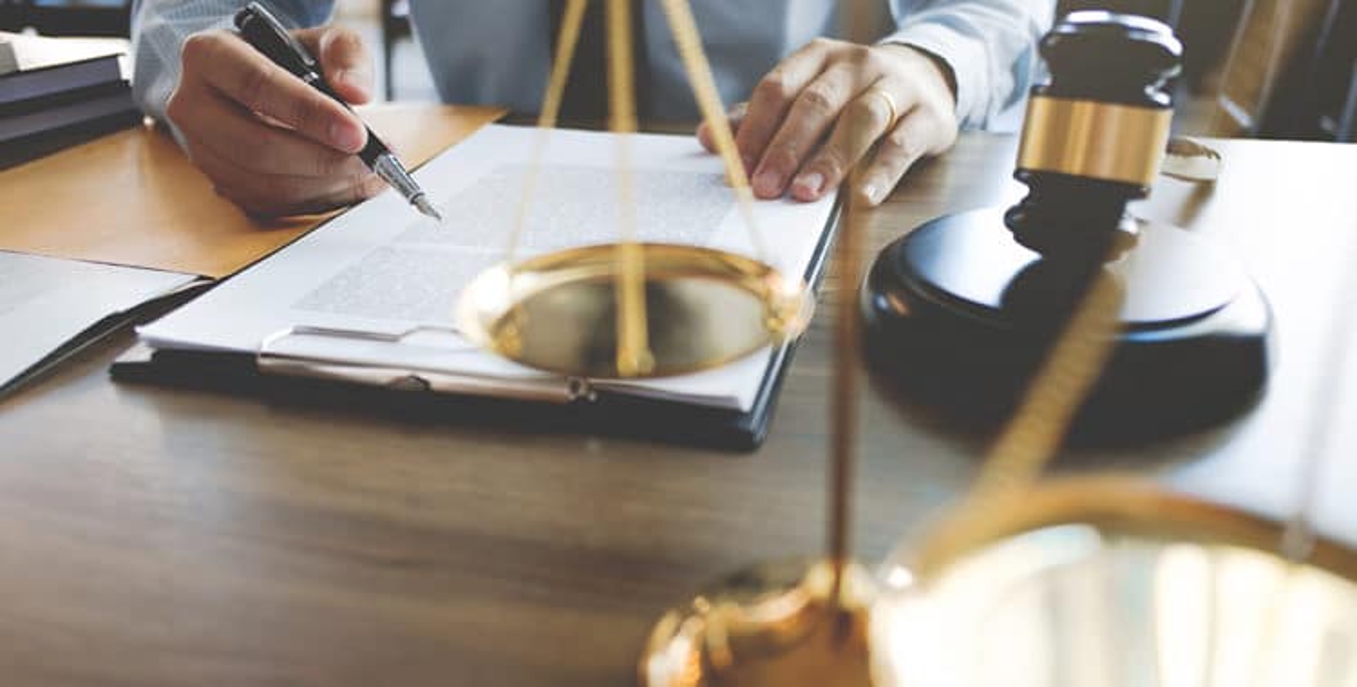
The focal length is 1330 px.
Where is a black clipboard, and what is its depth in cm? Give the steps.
Location: (485, 407)
Endpoints: (111, 369), (773, 396)
Size in pixels = sqrt((773 - 111)^2 + (396 - 369)^2) = 663 px
Actual size: about 22.4 cm
Depth = focal length * actual size / size in pixels = 1330 * 22.4 / 663 = 44.9 cm
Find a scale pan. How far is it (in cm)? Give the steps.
Location: (677, 310)
Endpoints: (456, 313), (811, 306)
Size in pixels = sqrt((811 - 456)^2 + (313 - 306)^2) = 355 px
Actual size: about 10.0 cm
Depth = focal length * actual size / size in pixels = 1330 * 10.0 / 355 = 37.5 cm
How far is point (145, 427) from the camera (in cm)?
44.5
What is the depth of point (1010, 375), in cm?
44.6
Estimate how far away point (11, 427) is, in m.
0.448
